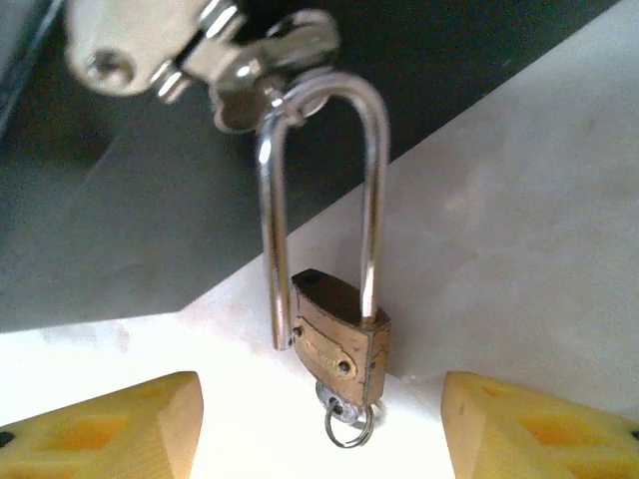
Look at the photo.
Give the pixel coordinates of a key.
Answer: [344, 414]
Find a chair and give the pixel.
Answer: no chair in this image
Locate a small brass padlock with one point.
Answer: [339, 339]
